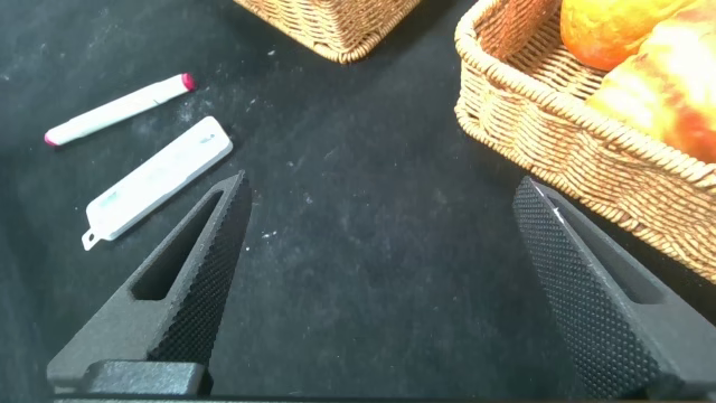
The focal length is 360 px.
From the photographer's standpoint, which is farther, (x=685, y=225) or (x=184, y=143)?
(x=184, y=143)

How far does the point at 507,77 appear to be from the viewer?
0.586 ft

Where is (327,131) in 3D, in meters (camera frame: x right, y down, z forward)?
(-0.022, -0.056, 0.278)

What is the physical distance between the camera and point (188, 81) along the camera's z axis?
329 mm

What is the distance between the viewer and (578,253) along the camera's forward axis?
3.43 inches

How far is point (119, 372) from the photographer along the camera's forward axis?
0.062m

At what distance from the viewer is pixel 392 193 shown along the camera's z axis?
0.244m

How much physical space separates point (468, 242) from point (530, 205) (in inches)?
4.31

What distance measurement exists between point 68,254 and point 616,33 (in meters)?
0.409

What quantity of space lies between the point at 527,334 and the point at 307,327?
0.125 meters

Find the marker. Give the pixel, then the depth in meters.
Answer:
[118, 109], 0.333 meters

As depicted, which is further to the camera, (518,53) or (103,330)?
(518,53)

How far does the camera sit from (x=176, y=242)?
9.2 centimetres

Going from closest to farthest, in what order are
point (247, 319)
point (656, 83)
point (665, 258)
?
point (656, 83), point (665, 258), point (247, 319)

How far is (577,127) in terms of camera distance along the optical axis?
167 mm

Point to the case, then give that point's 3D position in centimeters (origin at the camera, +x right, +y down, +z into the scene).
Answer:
(156,180), at (-15.7, -1.9, 28.4)

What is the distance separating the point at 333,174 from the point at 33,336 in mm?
255

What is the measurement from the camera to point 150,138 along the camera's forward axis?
0.324 metres

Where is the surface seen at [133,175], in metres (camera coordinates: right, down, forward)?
(-0.181, -0.025, 0.294)
